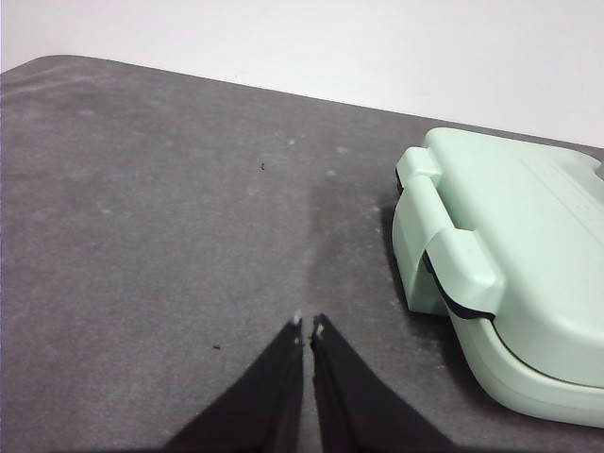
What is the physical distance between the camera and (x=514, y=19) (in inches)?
24.71

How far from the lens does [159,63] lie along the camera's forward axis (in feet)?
2.16

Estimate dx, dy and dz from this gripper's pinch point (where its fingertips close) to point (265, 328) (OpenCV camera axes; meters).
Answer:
(-0.028, 0.035, 0.147)

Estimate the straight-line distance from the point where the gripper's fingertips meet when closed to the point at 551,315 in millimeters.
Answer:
134

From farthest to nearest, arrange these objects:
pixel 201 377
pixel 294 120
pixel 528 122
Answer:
pixel 528 122 > pixel 294 120 > pixel 201 377

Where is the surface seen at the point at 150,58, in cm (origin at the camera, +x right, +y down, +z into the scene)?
(-24.1, -25.5, 65.4)

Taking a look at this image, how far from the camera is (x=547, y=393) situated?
8.29 inches

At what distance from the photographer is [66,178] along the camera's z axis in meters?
0.37

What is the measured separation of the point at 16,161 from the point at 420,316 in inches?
14.32

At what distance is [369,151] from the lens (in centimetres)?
54.1

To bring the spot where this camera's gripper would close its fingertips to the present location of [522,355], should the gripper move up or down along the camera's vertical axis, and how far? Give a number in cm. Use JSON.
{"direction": "down", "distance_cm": 3.3}

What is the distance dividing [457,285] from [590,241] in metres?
0.09

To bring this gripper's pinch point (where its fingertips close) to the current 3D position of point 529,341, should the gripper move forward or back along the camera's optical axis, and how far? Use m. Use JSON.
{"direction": "forward", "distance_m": 0.083}

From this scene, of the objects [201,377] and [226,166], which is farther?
[226,166]

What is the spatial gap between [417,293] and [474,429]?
88mm

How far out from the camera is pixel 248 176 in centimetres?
43.2

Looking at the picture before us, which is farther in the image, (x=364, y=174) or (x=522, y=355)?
(x=364, y=174)

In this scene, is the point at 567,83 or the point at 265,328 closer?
the point at 265,328

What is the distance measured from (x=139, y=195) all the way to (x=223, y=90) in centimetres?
32.8

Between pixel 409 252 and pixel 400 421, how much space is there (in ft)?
0.76

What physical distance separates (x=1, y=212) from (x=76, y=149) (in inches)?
4.58

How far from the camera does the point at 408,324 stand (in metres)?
0.30

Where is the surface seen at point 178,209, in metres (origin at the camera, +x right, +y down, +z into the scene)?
(-0.109, -0.014, 0.360)

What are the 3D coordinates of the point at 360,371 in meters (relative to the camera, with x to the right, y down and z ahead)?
(0.010, 0.030, 0.088)

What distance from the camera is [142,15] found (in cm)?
62.1

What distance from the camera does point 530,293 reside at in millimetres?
210

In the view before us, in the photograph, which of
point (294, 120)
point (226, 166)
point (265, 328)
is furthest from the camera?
point (294, 120)
